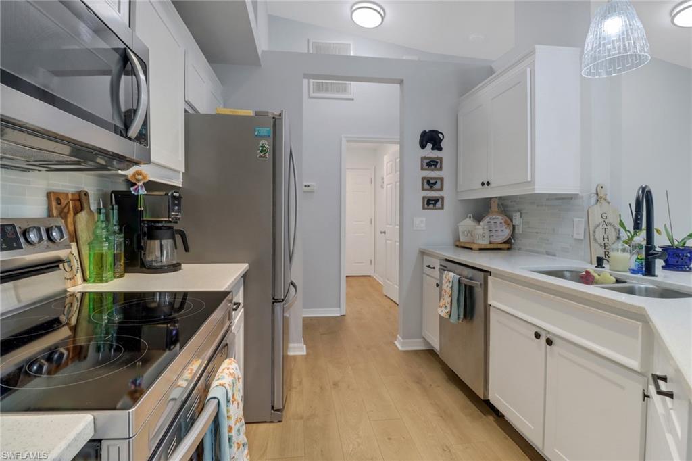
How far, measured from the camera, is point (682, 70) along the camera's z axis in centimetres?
185

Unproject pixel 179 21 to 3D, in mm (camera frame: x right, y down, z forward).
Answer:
(-838, -1048, 1729)

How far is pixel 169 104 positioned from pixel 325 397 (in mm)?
1936

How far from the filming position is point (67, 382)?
23.5 inches

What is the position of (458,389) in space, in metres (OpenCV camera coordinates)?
(0.77, 1.09, 2.37)

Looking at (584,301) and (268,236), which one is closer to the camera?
(584,301)

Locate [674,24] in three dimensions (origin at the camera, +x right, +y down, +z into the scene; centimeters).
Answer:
(172, -108, 180)

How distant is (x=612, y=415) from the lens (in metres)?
1.20

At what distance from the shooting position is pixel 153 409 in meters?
0.60

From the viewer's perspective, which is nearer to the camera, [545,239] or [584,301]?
[584,301]

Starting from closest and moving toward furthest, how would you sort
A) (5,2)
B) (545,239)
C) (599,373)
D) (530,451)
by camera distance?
1. (5,2)
2. (599,373)
3. (530,451)
4. (545,239)

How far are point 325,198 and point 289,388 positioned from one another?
2.33 meters

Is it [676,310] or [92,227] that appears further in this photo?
[92,227]

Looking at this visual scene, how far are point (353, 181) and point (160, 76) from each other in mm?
5119

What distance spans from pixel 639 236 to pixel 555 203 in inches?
23.2

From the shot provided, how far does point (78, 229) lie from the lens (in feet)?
4.50

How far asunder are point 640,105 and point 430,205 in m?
1.53

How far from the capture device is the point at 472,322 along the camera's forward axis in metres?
2.15

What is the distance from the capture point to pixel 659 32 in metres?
1.88

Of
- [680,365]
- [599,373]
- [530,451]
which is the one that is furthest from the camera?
[530,451]

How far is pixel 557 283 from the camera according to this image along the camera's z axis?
4.75 ft

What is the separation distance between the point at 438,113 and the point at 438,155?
15.1 inches

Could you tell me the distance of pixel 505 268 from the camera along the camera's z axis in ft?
6.16
